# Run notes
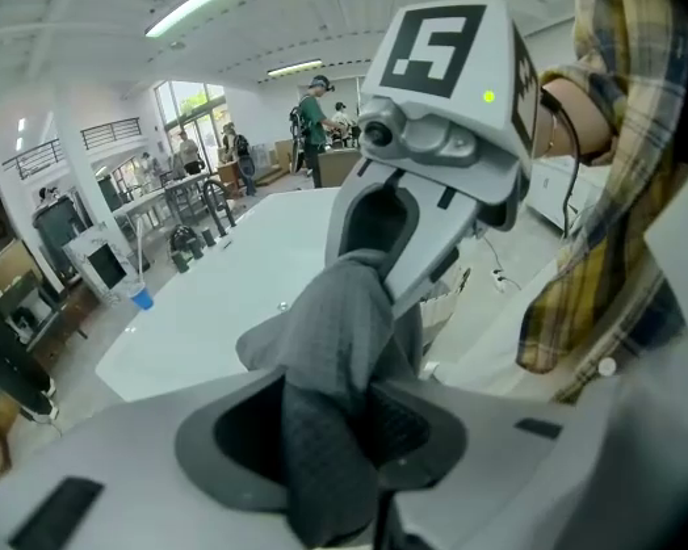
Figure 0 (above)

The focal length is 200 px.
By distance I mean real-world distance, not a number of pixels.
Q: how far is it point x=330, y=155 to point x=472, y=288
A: Approx. 172 cm.
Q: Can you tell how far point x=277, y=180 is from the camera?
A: Approx. 467 cm.
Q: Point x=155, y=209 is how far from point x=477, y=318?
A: Approx. 388 cm.
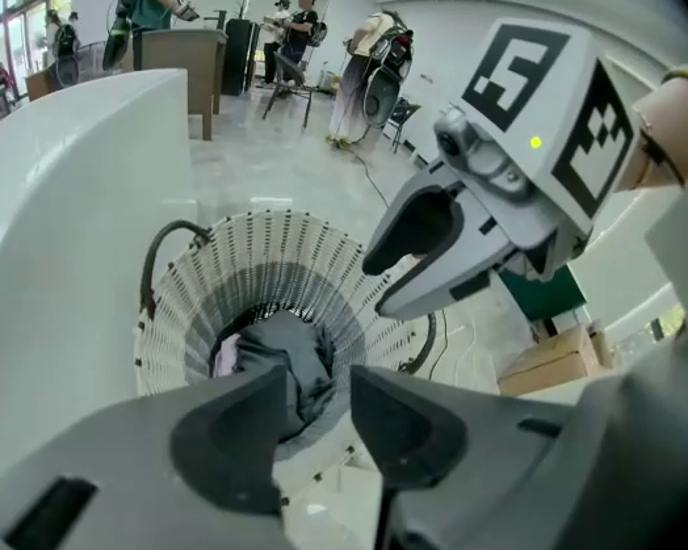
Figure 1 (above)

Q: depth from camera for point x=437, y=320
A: Approx. 88 cm.
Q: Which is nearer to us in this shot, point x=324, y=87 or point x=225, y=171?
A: Point x=225, y=171.
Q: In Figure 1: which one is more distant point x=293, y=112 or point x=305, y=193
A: Point x=293, y=112.
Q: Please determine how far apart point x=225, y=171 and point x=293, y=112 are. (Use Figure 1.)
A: Approx. 178 cm.
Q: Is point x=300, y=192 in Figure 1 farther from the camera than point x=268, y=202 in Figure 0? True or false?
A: False.
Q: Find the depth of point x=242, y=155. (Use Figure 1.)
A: Approx. 108 cm.
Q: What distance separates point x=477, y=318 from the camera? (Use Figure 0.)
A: Approx. 105 cm.
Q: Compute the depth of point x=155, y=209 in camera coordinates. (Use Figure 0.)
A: Approx. 207 cm.
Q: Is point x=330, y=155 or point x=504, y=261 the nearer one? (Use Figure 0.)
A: Point x=504, y=261.
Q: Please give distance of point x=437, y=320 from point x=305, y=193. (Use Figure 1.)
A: Approx. 96 cm.
